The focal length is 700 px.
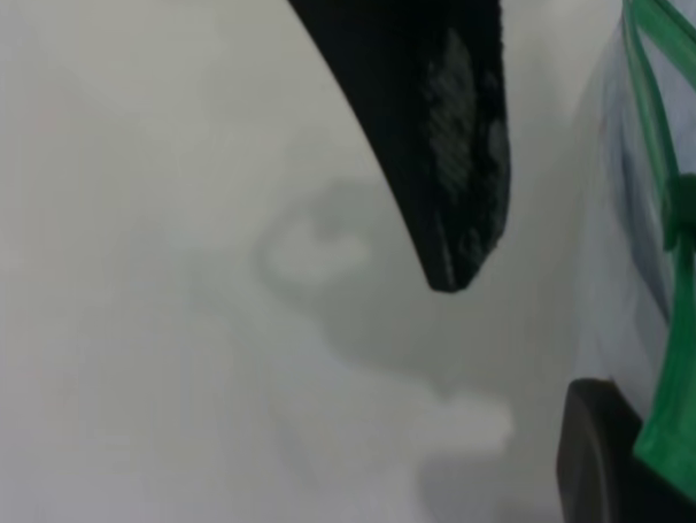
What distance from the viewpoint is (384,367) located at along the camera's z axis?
0.295m

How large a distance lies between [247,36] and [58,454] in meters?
0.221

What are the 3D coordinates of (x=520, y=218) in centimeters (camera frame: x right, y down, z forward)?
(7.4, -1.8, 30.1)

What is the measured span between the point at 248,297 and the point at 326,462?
0.082 meters

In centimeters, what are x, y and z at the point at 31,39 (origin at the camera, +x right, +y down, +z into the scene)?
(-17.5, -12.3, 39.8)

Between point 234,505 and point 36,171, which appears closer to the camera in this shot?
point 234,505

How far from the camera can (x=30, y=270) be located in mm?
350

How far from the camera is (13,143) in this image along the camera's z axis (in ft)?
1.240

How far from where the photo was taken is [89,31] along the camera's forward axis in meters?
0.391

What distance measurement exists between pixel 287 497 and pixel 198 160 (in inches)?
6.52

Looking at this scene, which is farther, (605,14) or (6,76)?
(6,76)

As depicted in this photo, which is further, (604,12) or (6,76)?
(6,76)

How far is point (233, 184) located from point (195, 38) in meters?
0.089

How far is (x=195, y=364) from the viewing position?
315mm

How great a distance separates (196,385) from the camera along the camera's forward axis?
1.022 feet

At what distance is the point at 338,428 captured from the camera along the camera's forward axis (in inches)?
11.46

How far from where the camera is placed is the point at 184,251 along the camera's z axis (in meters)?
0.334

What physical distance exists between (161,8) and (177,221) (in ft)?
0.412

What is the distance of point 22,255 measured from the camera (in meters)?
0.354

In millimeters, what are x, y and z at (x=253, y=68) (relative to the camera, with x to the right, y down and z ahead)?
(-48, -97, 358)

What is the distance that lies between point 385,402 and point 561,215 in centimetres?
10.8
